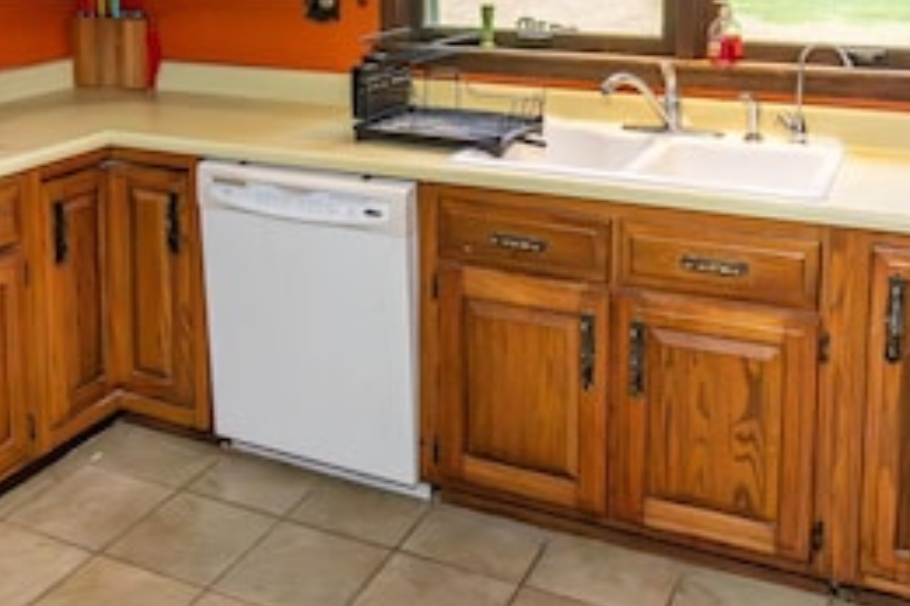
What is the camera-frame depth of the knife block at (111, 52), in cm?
432.4
